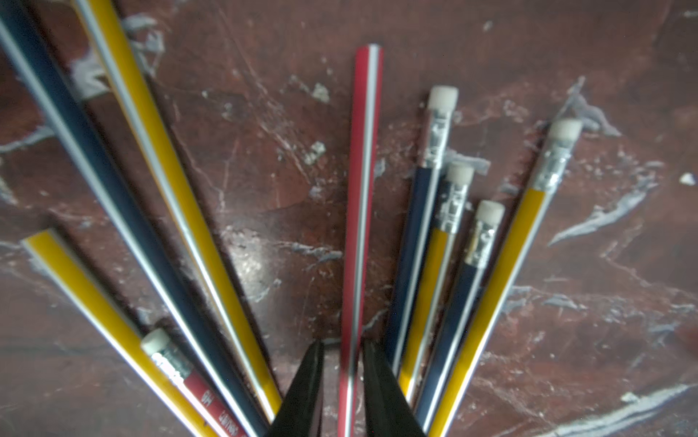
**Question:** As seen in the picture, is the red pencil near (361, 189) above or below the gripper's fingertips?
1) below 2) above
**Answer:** 2)

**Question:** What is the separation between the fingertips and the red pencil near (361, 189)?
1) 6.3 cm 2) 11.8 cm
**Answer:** 1)

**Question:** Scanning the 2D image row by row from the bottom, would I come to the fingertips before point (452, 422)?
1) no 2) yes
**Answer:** 1)

